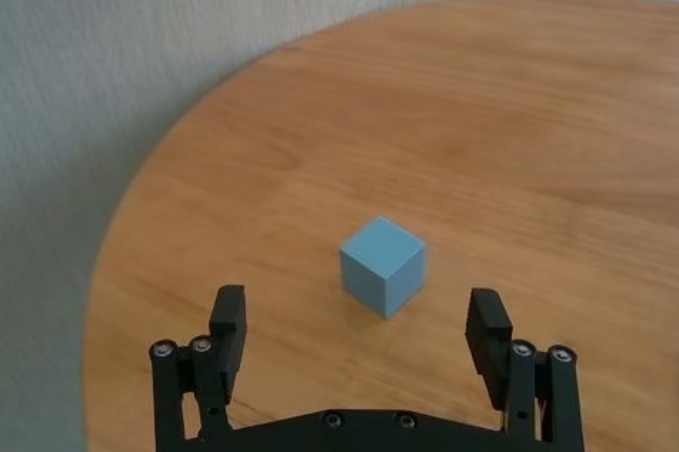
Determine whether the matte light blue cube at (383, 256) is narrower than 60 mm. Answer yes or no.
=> Yes.
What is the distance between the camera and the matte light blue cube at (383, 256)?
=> The depth of the matte light blue cube at (383, 256) is 26.3 cm.
